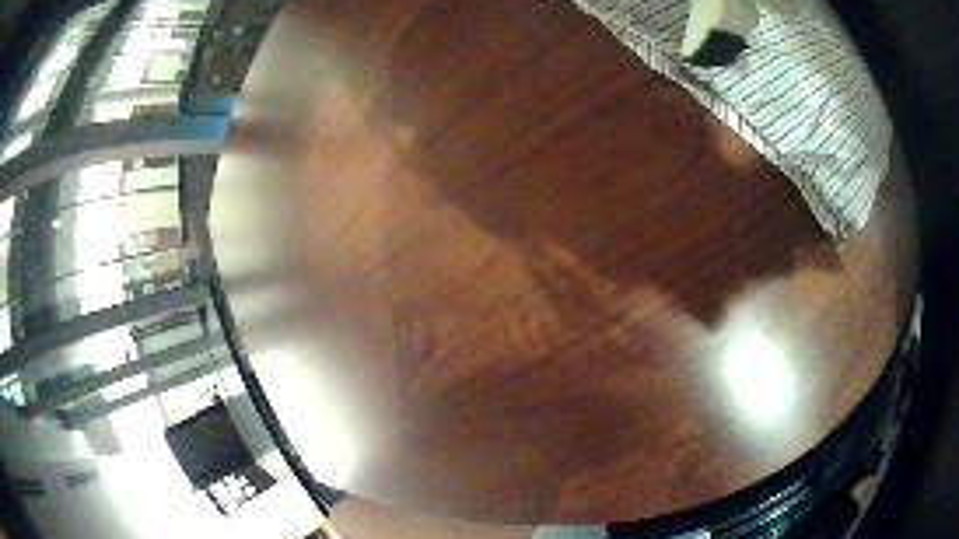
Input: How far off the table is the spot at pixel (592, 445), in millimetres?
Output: 0 mm
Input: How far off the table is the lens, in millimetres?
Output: 113 mm
